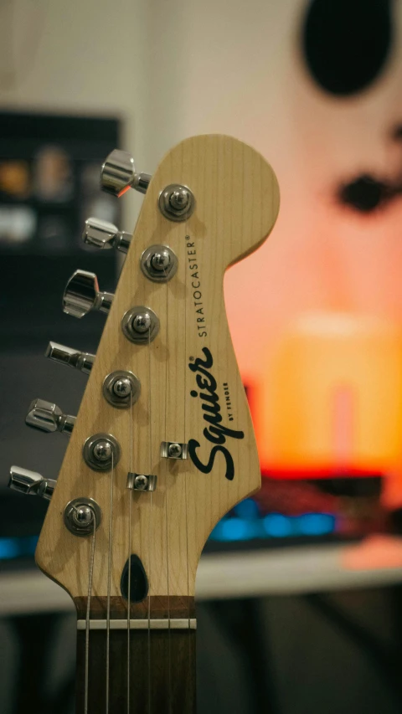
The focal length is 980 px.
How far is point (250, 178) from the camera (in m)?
0.35
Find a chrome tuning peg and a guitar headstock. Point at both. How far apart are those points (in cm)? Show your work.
Chrome tuning peg: pixel (85, 295), depth ~ 34.5 cm
Guitar headstock: pixel (161, 377), depth ~ 35.0 cm
Gap across the image ~ 3.9 cm
Depth gap = 35.0 - 34.5 = 0.5 cm
Total distance = sqrt(gap across the image**2 + depth gap**2) = sqrt(3.9**2 + 0.5**2) = 3.9 cm
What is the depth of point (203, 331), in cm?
35.2
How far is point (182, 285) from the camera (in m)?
0.35
